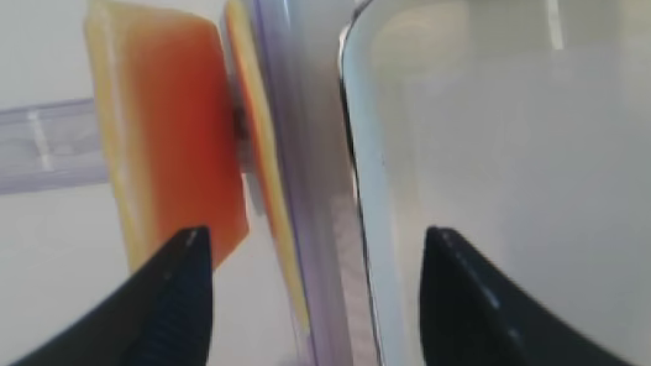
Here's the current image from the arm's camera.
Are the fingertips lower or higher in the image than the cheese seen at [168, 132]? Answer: lower
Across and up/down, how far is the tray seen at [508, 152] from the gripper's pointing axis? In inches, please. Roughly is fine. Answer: 3 in to the right; 1 in down
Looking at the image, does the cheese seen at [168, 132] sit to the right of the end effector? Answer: nope
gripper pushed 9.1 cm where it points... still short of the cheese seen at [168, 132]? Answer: nope
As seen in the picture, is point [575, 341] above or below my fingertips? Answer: below
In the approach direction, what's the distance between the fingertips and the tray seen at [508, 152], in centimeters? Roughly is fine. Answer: 10 cm
